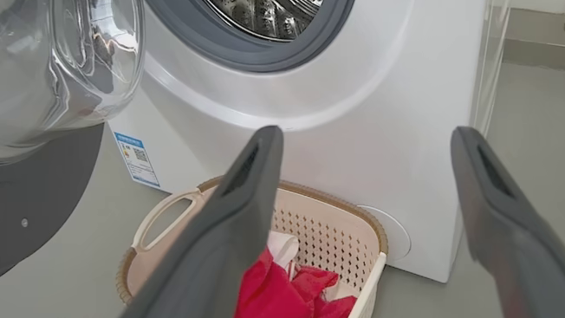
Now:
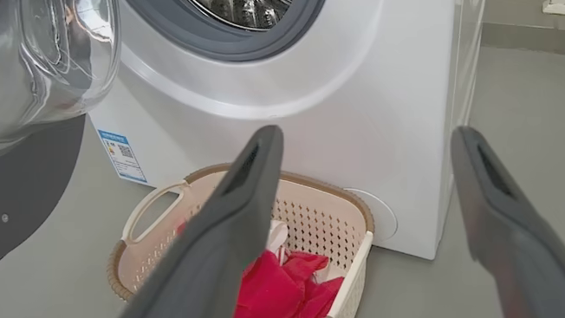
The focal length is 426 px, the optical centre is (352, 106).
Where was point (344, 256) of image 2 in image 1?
[355, 274]
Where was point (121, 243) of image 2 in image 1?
[132, 251]
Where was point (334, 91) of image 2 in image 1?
[354, 107]
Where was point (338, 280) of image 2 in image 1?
[348, 300]
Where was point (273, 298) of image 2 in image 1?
[282, 316]
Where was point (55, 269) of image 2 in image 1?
[65, 270]
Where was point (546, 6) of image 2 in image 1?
out of view
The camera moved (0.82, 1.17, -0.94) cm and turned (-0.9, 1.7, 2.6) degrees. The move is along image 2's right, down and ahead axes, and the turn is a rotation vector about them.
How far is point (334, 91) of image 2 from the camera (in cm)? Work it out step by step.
Same point in image 1: (354, 107)
Lens distortion: small
Without the rotation = (354, 107) rotated by (0.9, -1.7, -2.6) degrees = (341, 101)
Shift in y = 101 - 91 = 10 px
Pixels from centre = 101 - 106 = -5 px
Depth = (focal length * move down - pixels from centre * move ahead) / shift = (426 * 1.17 - (-5) * (-0.94)) / 10 = (498.42 - 4.7) / 10 = 493.72 / 10 = 49.4 cm
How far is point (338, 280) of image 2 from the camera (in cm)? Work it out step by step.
Same point in image 1: (348, 300)
Lens distortion: small
Without the rotation = (348, 300) rotated by (0.9, -1.7, -2.6) degrees = (344, 292)
Shift in y = 292 - 280 = 12 px
Pixels from centre = 292 - 106 = 186 px
Depth = (focal length * move down - pixels from centre * move ahead) / shift = (426 * 1.17 - 186 * (-0.94)) / 12 = (498.42 - (-174.84)) / 12 = 673.26 / 12 = 56.1 cm
